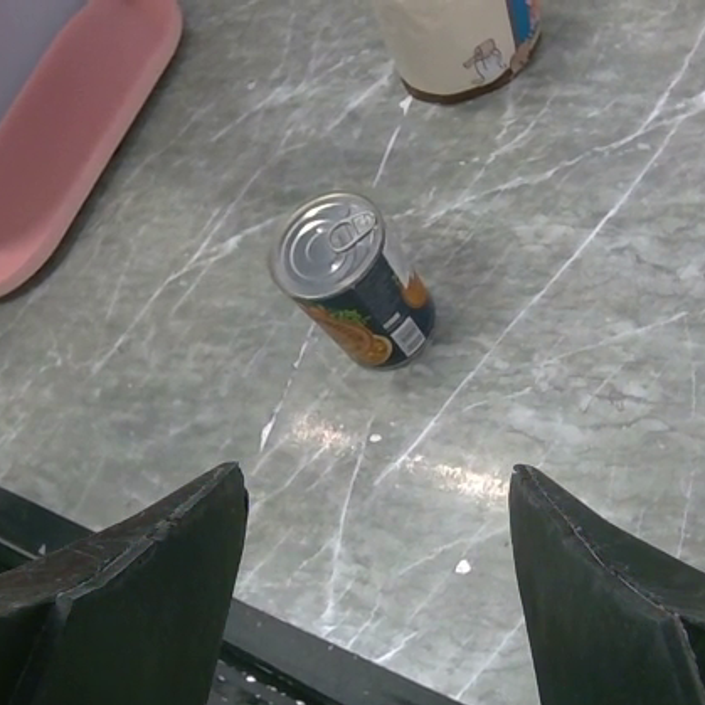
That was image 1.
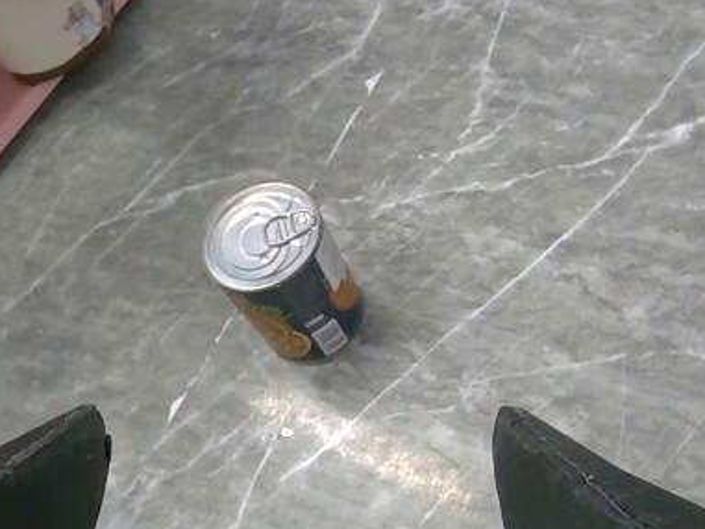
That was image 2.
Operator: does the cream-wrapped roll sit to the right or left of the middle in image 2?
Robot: Left
